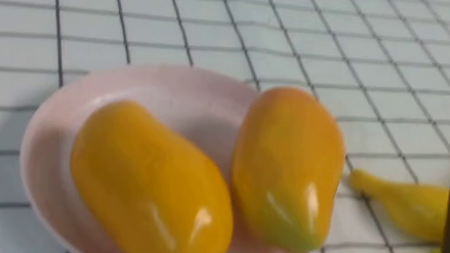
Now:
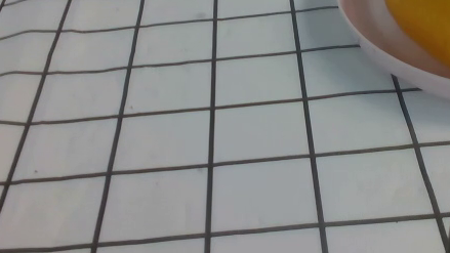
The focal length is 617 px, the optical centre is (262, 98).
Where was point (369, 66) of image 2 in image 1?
[44, 233]
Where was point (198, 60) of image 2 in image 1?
out of view
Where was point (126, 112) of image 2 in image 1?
out of view
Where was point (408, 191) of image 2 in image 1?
out of view
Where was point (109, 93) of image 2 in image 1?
out of view
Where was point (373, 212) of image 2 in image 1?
out of view
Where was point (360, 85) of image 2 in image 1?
out of view
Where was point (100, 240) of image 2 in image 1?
out of view
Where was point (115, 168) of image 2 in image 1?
out of view
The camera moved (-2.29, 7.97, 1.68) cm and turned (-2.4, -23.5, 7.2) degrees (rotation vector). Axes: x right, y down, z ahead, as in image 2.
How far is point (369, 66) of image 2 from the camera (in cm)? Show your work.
Match in image 1: (44, 233)
Lens distortion: small
Without the rotation = (44, 233) rotated by (2.4, 23.5, -7.2) degrees = (321, 209)
Parallax in y = 209 - 66 = 143 px
Pixels from centre = 209 - 98 = 111 px
Depth = (focal length * move down - pixels from centre * move ahead) / parallax = (617 * 7.97 - 111 * 1.68) / 143 = (4917.49 - 186.48) / 143 = 4731.01 / 143 = 33.1 cm
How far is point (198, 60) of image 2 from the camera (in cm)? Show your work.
Match in image 1: out of view, so can't triangulate
Depth ~ 35.6 cm
